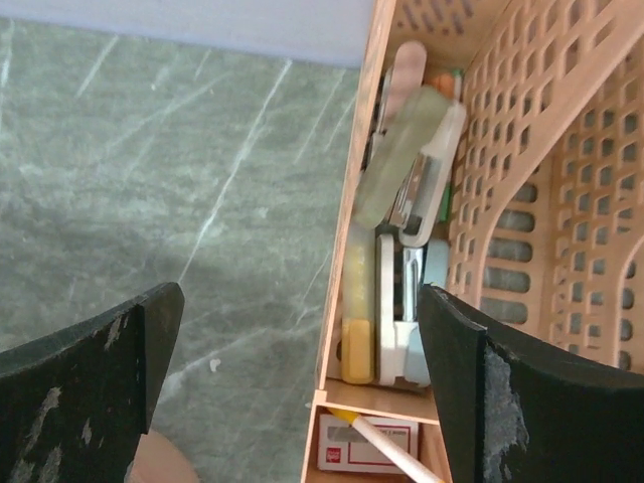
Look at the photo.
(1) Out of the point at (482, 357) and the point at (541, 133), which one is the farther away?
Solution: the point at (541, 133)
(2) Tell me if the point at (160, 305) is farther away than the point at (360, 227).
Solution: no
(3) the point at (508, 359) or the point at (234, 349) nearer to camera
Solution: the point at (508, 359)
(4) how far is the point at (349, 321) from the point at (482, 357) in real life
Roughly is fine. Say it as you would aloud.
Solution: twenty-two centimetres
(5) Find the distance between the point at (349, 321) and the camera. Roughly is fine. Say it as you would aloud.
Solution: thirty-one centimetres
